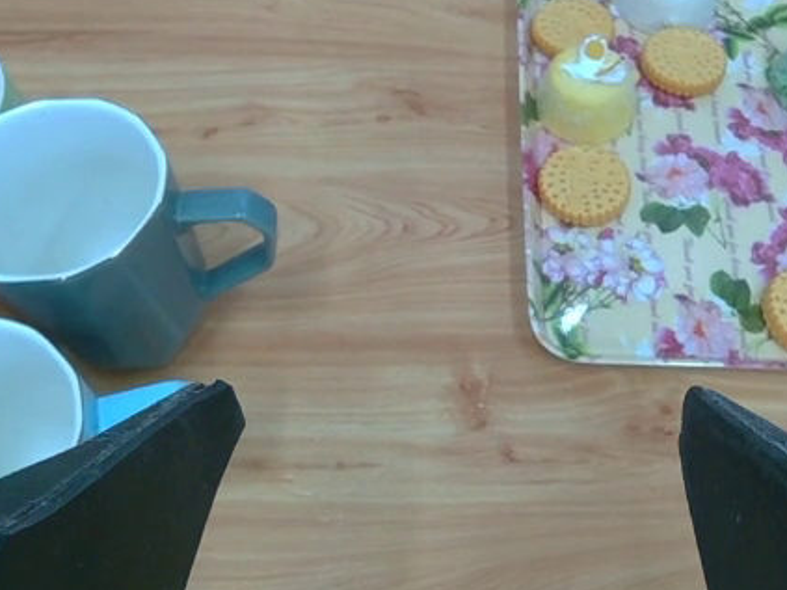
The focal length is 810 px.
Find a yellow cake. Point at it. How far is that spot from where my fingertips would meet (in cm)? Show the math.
Where the fingertips would meet: pixel (448, 403), depth ≈ 14.9 cm
Yellow cake: pixel (590, 77), depth ≈ 42.4 cm
Forward = object depth − fingertip depth = 42.4 − 14.9 = 27.5 cm
Right of the fingertips ≈ 7.3 cm
Down from the fingertips ≈ -14.0 cm
Total distance = √(forward² + right² + down²) = √(27.5² + 7.3² + (-14.0)²) = 31.7 cm
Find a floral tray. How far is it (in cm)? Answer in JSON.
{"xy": [767, 194], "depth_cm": 43.1}
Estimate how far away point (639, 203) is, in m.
0.426
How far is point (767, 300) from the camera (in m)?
0.395
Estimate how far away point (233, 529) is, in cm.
34.8
